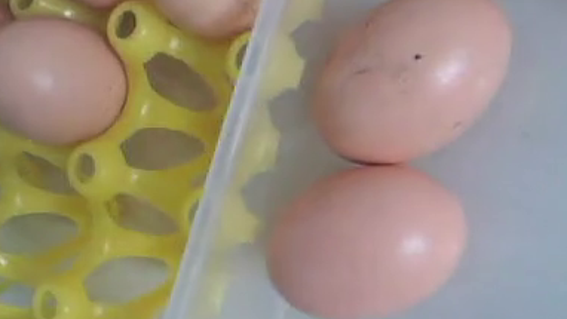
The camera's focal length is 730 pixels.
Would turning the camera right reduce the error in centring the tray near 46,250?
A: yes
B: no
B
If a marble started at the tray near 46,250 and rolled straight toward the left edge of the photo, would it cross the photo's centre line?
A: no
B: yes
A
